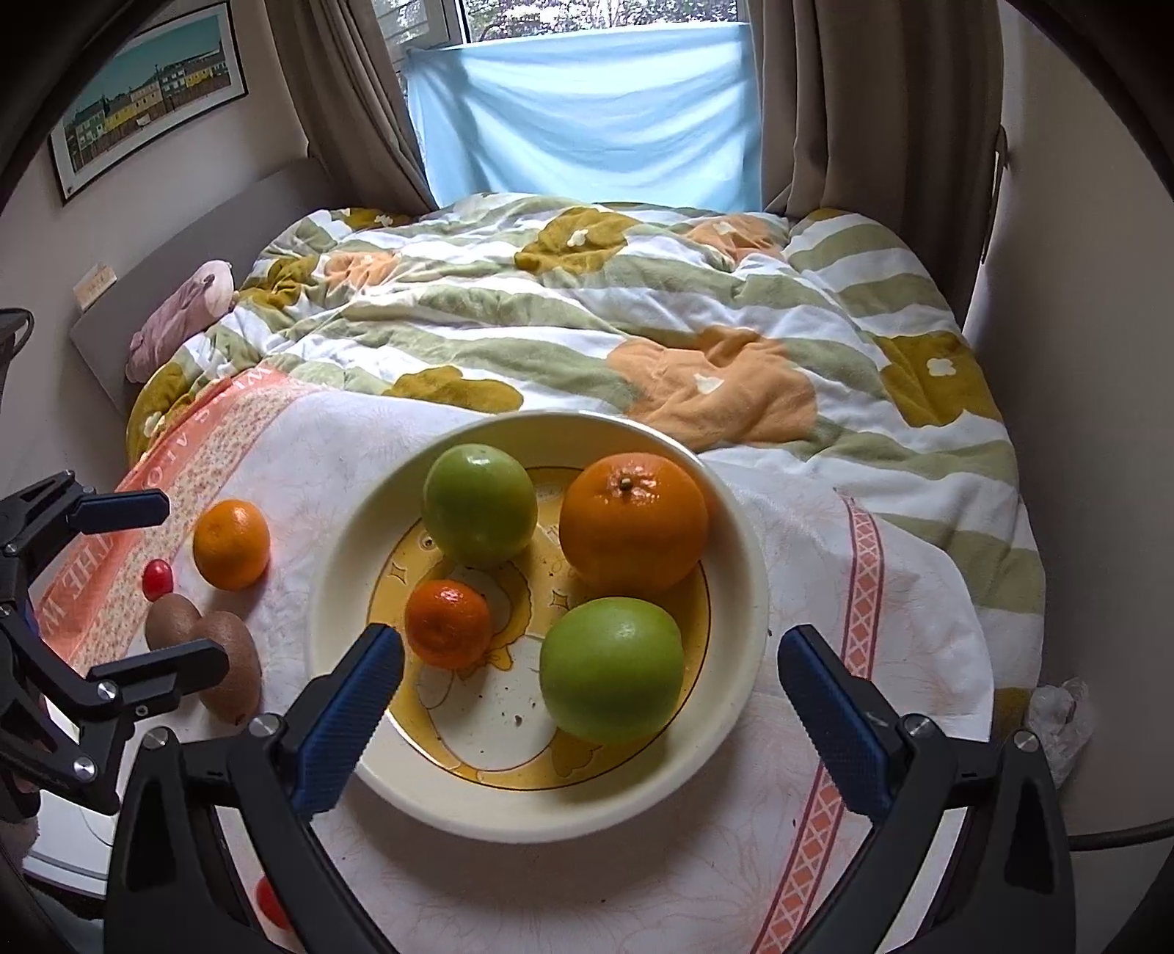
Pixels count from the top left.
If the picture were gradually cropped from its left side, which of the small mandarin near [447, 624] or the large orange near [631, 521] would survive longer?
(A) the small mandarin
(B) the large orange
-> B
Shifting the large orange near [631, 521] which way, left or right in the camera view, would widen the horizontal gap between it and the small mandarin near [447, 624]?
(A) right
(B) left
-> A
